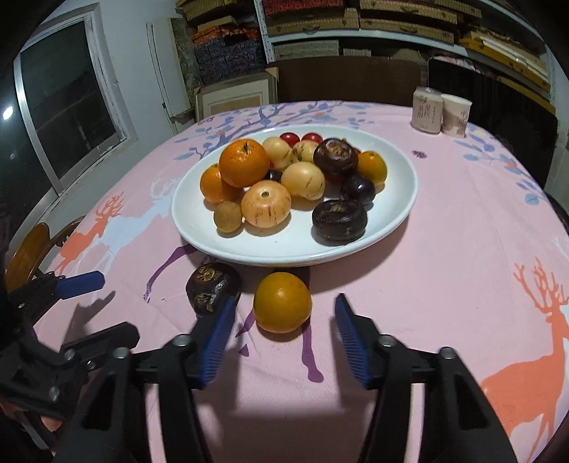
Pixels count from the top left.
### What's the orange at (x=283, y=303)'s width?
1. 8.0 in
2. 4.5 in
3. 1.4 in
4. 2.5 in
3

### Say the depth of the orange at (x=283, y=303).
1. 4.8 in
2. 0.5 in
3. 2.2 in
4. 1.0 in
1

